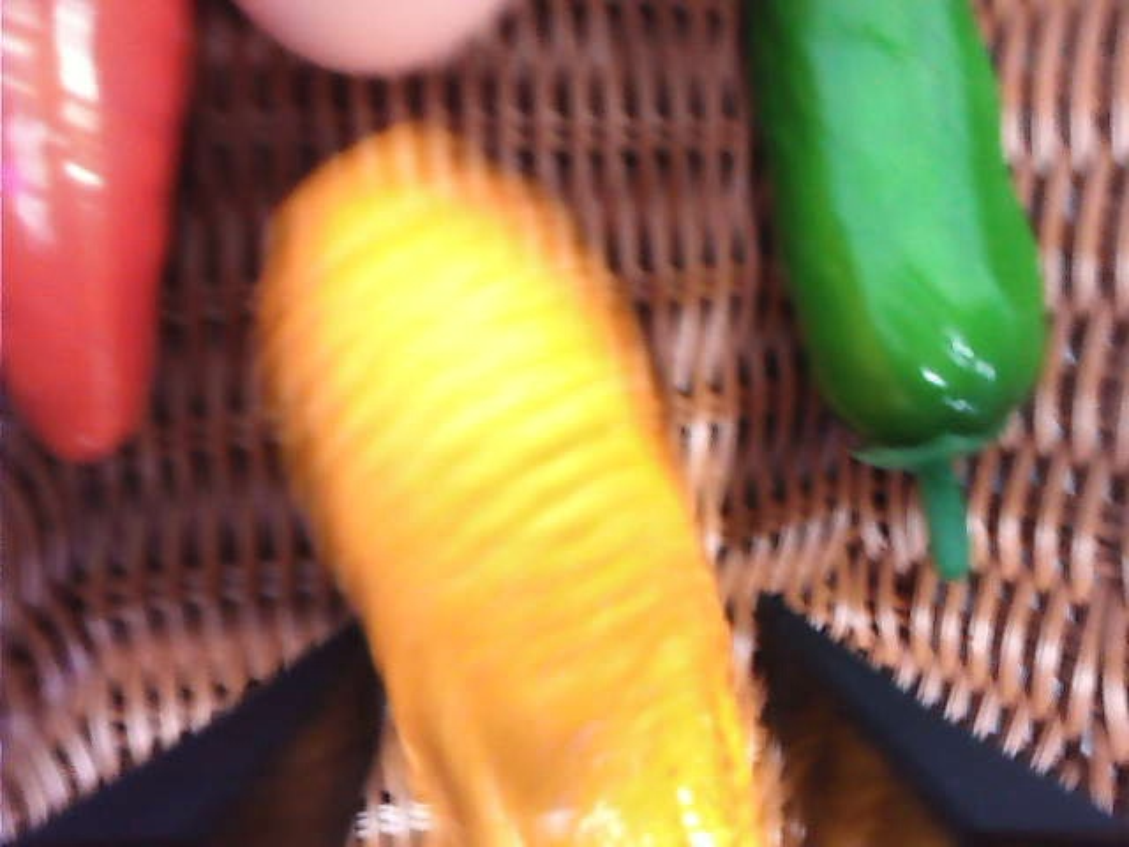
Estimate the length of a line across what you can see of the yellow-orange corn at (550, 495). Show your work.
Actual span ≈ 4.4 cm
Edge pixels: (331, 565), (670, 457)
Span in the image = √((670 - 331)² + (565 - 457)²) = 356 px
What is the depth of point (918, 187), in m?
0.107
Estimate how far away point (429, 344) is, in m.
0.090
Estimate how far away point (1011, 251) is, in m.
0.107
